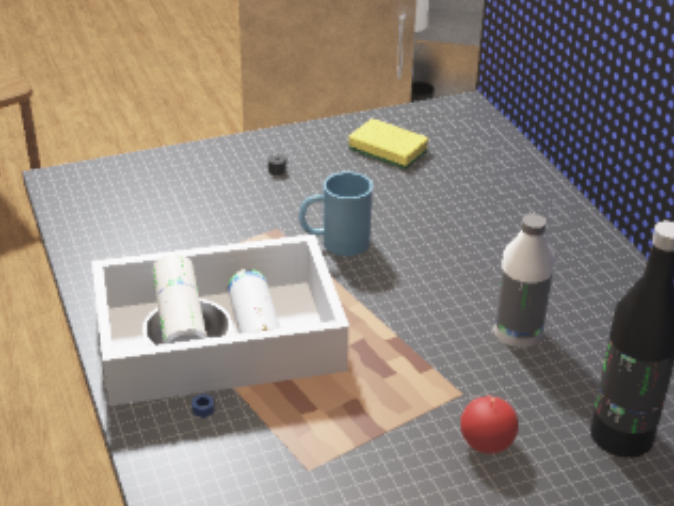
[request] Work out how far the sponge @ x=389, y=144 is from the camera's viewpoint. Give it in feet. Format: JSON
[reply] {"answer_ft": 6.1}
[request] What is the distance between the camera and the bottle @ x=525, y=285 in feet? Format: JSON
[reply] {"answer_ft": 4.7}
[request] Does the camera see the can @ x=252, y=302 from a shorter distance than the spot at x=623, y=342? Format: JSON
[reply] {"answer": false}
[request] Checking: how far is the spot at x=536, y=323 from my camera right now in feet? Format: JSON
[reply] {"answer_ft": 4.9}
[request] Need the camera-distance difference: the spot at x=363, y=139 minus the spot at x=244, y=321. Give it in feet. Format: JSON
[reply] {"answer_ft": 1.4}
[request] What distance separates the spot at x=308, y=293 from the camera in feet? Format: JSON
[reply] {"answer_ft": 5.2}
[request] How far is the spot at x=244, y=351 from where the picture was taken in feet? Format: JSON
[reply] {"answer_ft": 4.6}
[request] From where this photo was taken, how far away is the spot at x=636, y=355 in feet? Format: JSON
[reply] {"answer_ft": 4.1}
